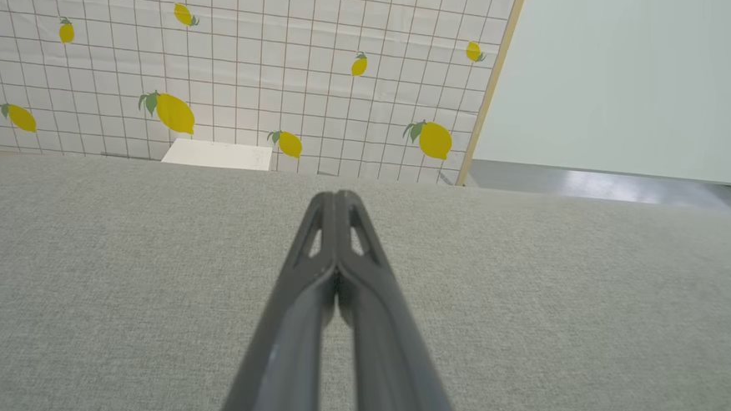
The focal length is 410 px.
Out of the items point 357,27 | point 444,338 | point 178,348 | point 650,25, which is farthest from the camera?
point 650,25

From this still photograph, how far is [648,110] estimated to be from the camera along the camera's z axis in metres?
1.166

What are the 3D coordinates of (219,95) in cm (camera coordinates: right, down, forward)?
(-31.1, -23.6, 82.0)

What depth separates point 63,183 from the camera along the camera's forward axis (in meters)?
0.335

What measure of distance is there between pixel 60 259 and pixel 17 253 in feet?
0.107

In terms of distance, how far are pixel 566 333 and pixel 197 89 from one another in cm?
78.3

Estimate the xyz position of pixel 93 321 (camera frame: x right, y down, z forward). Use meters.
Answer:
(-0.159, 0.069, 0.223)

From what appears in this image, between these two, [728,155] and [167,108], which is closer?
[167,108]

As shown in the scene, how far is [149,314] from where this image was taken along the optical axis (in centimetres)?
23.4

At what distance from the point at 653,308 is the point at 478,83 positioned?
2.145ft

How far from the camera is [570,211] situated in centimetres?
45.4

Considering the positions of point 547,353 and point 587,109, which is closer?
point 547,353

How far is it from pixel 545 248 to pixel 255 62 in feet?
2.147

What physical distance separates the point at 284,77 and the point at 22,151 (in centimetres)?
62.6

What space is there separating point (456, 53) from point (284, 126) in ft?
1.292

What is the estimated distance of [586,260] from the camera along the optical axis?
0.364m

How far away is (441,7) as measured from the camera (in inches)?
30.83

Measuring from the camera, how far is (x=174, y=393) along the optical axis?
0.658ft

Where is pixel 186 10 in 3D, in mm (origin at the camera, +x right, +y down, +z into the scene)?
(-342, -376, 715)

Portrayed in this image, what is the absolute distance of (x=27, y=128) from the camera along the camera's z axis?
0.804 metres

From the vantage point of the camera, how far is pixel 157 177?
366 mm

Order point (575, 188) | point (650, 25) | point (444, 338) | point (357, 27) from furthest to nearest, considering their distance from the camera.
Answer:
point (575, 188) > point (650, 25) > point (357, 27) > point (444, 338)

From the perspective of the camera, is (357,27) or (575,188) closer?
(357,27)
